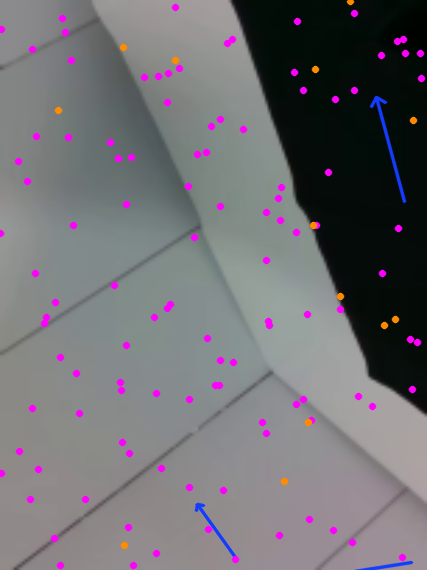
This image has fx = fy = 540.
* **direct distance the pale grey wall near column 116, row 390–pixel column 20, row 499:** 25.2 cm
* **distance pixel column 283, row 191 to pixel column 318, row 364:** 39.3 cm
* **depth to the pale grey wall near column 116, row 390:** 102.0 cm
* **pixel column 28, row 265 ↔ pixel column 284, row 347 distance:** 49.3 cm
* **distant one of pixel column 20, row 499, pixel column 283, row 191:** pixel column 20, row 499
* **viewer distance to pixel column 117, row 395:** 102.4 cm
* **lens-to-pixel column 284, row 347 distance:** 104.5 cm
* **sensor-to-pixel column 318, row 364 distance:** 93.6 cm
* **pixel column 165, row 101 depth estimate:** 80.6 cm
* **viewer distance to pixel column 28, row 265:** 87.5 cm
